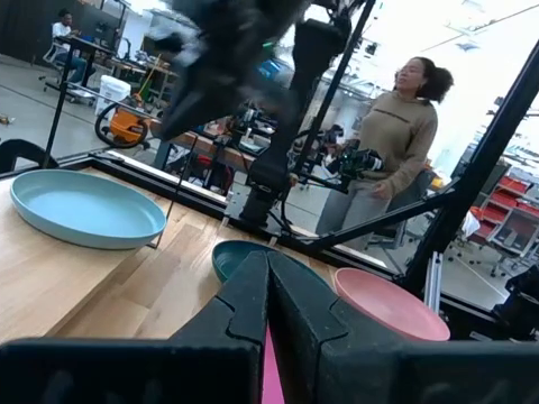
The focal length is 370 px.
Q1. Report the distance the teal plate located at (75,205) lies ahead of the fingertips along the gripper's heading.
(1) 3.2 inches (2) 5.2 inches (3) 8.4 inches (4) 13.5 inches
A1. 4

Q2. left/right distance from the fingertips to the teal plate located at (75,205)
(1) 8.7 inches to the left (2) 8.7 inches to the right
A2. 1

